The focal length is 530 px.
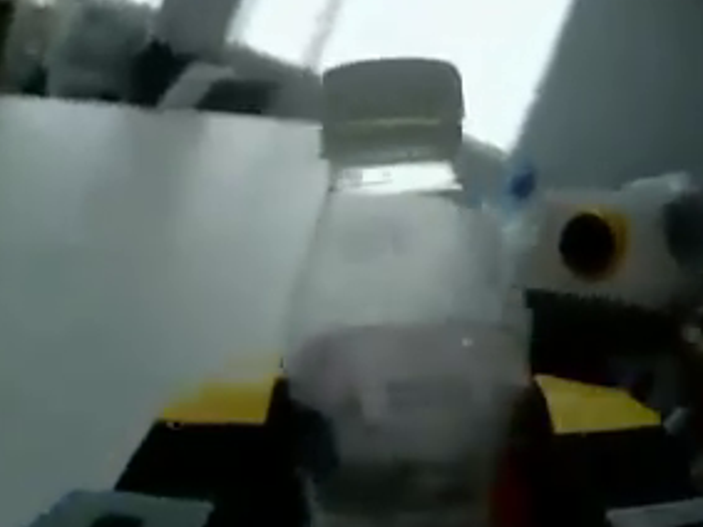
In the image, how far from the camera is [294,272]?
2.545ft

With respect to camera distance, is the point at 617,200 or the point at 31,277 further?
the point at 31,277

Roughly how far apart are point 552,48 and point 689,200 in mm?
2277

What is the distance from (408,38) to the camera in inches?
93.86

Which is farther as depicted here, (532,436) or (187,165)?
(187,165)

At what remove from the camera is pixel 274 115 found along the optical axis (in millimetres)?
2719

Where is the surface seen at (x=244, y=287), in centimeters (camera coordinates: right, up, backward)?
(-13.8, -3.3, -67.6)

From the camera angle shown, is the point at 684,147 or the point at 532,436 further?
the point at 684,147

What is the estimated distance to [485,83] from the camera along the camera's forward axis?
89.77 inches

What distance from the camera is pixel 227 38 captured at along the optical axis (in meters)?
2.734

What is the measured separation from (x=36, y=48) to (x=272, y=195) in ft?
6.664

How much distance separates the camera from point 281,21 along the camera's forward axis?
8.586ft

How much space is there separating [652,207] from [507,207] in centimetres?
153.4

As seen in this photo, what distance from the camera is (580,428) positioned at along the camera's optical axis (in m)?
0.087

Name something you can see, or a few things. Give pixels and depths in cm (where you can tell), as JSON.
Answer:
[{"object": "clear water bottle", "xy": [406, 394]}, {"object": "white table", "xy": [11, 219], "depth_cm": 55.1}]

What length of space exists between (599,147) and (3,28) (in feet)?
11.079

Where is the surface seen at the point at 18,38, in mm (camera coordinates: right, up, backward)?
(-2039, 1200, -2486)

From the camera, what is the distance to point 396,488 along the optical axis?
3.48 inches
